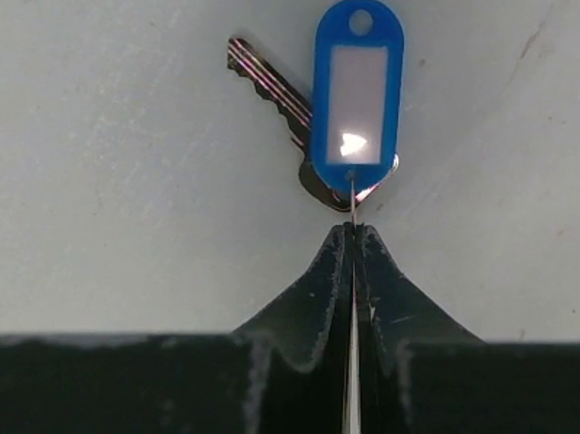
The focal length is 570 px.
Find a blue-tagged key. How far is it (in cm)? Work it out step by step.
Position in the image: (359, 35)
Edges: (313, 94), (400, 98)
Size in the image = sqrt((400 - 313)^2 + (98 - 94)^2) = 87 px
True size ≈ 2.2 cm
Depth = focal length * true size / size in the image = 570 * 2.2 / 87 = 14.4 cm
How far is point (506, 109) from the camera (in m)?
0.153
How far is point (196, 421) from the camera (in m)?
0.031
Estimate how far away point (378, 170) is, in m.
0.147
